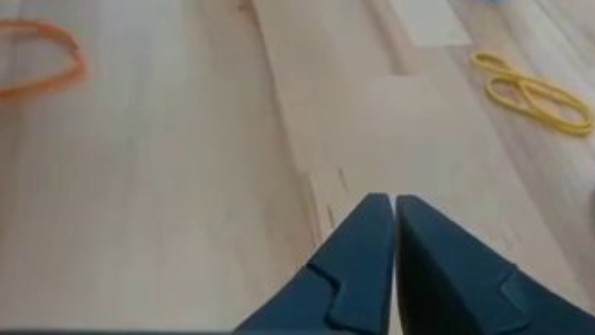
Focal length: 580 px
i need the depth for point x=312, y=298
In centimetres, please. Just the number. Answer: 6.7
i need the depth for point x=342, y=9
In centimetres, please. Just the number. Answer: 37.5
i need the depth for point x=56, y=82
In centimetres, please. Just the number. Answer: 30.8
i need the depth for point x=66, y=323
In centimetres, please. Just the number. Answer: 22.5
i need the depth for point x=9, y=261
In centimetres, please. Just the number. Answer: 24.0
i need the depth for point x=469, y=307
In centimetres, please. Just the number. Answer: 6.4
Depth to point x=186, y=180, please. In centimetres, please. Just the number. Answer: 27.2
Can you measure point x=186, y=180 to point x=342, y=9 (centimetres)? Just the number. Answer: 17.1
